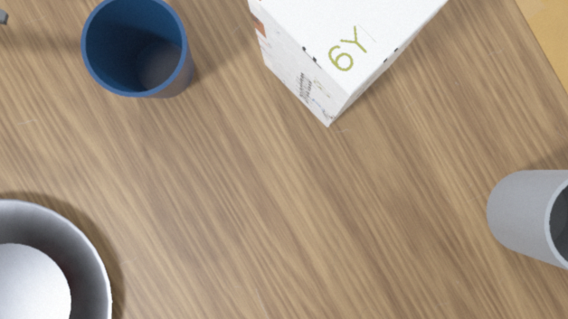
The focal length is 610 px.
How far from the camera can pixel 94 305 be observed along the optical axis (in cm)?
47.6

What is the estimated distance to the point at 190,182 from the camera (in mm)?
490

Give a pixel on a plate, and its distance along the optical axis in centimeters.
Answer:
[4,304], 48.6 centimeters

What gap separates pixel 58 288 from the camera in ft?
1.593

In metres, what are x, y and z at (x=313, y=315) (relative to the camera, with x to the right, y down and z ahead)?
(0.024, 0.126, 0.486)

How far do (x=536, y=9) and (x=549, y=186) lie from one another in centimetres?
110.4

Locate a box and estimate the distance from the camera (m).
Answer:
[340, 19], 0.287 m

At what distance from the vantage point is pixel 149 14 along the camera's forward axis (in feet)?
1.424

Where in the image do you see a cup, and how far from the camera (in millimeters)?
[137,47], 478 millimeters

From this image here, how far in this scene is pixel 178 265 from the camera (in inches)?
19.23

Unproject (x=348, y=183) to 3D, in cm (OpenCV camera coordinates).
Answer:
(5.2, 2.0, 48.7)

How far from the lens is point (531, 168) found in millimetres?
485

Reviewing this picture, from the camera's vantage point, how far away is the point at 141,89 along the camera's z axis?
1.529 ft

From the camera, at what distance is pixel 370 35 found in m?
0.287
